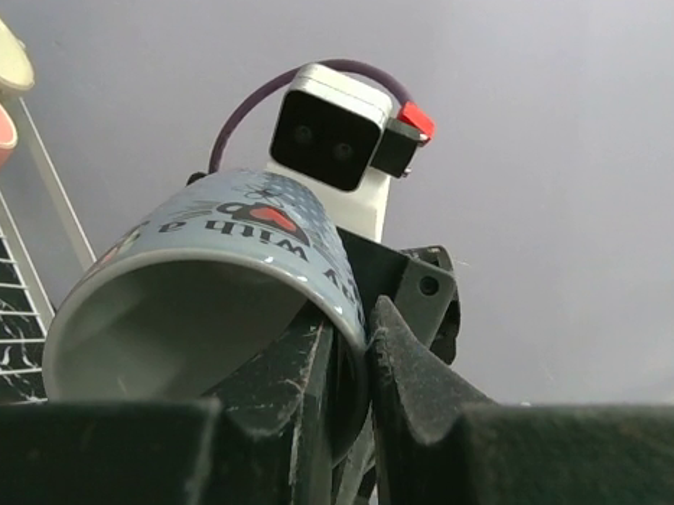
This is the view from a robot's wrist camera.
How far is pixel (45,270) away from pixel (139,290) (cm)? ~55.1 centimetres
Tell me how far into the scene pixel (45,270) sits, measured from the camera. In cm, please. ~63.3 centimetres
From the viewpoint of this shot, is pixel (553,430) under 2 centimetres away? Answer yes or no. no
